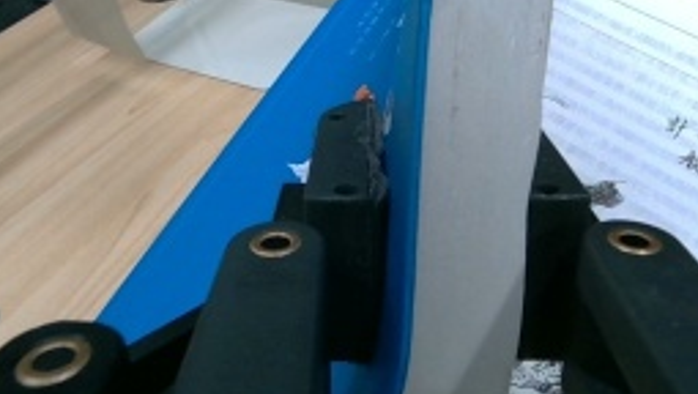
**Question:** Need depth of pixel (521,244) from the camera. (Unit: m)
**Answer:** 0.073m

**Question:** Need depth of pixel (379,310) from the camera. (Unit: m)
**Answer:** 0.083m

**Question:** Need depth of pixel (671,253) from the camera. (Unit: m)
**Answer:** 0.071m

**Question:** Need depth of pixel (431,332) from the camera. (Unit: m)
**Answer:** 0.072m

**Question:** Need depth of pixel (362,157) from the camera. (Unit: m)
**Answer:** 0.092m

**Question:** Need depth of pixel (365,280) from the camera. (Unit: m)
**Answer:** 0.081m

